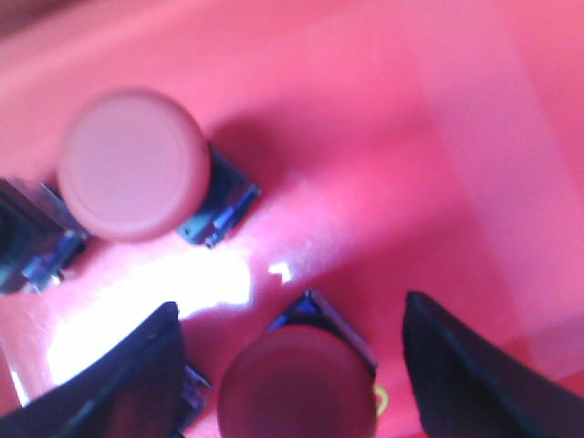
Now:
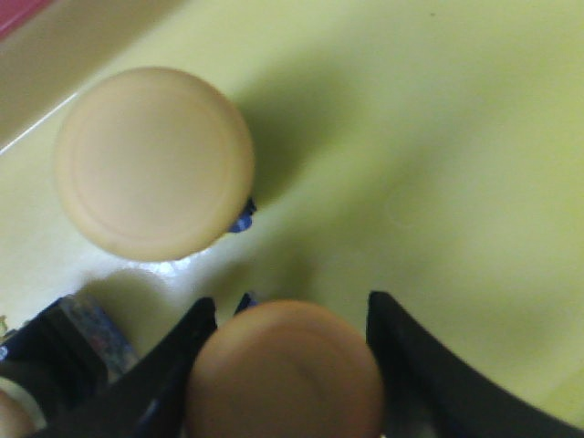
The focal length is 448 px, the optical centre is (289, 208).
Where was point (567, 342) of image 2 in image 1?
out of view
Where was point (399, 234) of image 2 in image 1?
out of view
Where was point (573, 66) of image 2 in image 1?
out of view
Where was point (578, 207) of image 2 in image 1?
out of view
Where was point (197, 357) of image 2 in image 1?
on the gripper
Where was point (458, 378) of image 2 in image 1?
on the gripper
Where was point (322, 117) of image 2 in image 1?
out of view
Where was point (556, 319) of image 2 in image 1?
out of view
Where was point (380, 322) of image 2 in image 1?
on the gripper
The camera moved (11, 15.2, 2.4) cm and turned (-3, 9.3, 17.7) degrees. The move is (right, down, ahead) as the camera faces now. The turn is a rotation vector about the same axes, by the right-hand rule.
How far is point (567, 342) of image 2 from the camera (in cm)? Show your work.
Same point in image 1: out of view, so can't triangulate
Depth ≈ 17.3 cm
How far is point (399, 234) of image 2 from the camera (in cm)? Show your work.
Same point in image 1: out of view, so can't triangulate
Depth ≈ 16.8 cm
